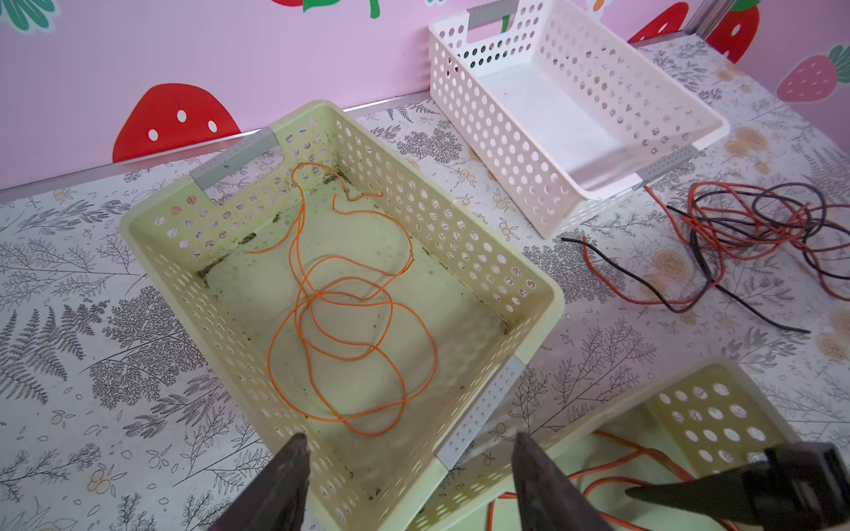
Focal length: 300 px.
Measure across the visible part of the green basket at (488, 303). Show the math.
True span: about 29.6 cm
Opposite edges: (251, 137), (467, 445)
Span in the image = sqrt((467 - 251)^2 + (445 - 137)^2) = 376 px
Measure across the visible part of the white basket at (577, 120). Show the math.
True span: about 21.8 cm
Opposite edges: (480, 157), (626, 42)
Span in the image = sqrt((626 - 480)^2 + (157 - 42)^2) = 186 px
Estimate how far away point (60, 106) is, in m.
0.32
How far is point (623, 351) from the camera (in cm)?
29.1
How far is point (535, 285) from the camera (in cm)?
23.4
